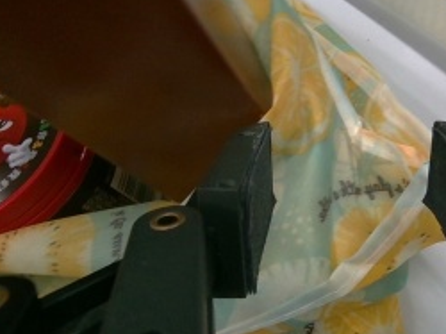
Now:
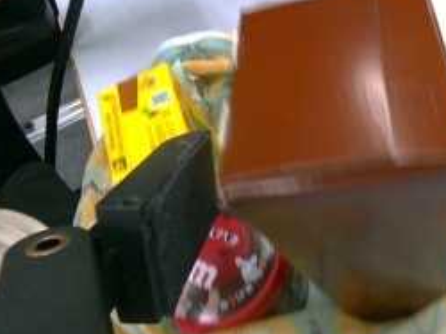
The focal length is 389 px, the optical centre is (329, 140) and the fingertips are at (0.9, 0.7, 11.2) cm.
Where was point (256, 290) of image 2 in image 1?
[24, 175]
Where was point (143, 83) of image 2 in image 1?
out of view
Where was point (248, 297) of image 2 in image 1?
[14, 184]
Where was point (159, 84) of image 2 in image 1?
out of view
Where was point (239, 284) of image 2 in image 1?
[4, 174]
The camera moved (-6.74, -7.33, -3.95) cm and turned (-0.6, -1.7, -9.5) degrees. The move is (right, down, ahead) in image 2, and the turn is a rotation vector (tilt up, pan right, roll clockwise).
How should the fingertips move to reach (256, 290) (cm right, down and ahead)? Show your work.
Same point in image 1: (24, 175)
Lens distortion: small
Corrected for the turn = (24, 175) rotated by (0.6, 1.7, 9.5) degrees = (41, 121)
Disparity in x = 41 - 256 = -215 px
Pixels from centre = 41 - 329 = -288 px
Depth = (focal length * move right - pixels from centre * move ahead) / disparity = (389 * (-6.74) - (-288) * (-3.95)) / (-215) = (-2621.86 - 1137.6) / (-215) = -3759.46 / (-215) = 17.5 cm
Right of the camera = (x - centre x) * depth / focal length = (256 - 329) * 17.5 / 389 = -3.3 cm
Down from the camera = (y - centre y) * depth / focal length = (290 - 140) * 17.5 / 389 = 6.7 cm
Offset = (right, down, depth) - fingertips = (-3.3, 6.7, 17.5) - (0.9, 0.7, 11.2) = (-4.2, 6.0, 6.3) cm
Would the fingertips close on that exact spot? no
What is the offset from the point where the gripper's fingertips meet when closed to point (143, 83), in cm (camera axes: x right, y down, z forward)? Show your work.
Same point in image 1: out of view, so can't triangulate
Estimated depth: about 20.5 cm
Right of the camera = (x - centre x) * depth / focal length = (143 - 329) * 20.5 / 389 = -9.8 cm
Down from the camera = (y - centre y) * depth / focal length = (83 - 140) * 20.5 / 389 = -3.0 cm
Offset = (right, down, depth) - fingertips = (-9.8, -3.0, 20.5) - (0.9, 0.7, 11.2) = (-10.7, -3.7, 9.3) cm
Would the fingertips close on that exact spot? no
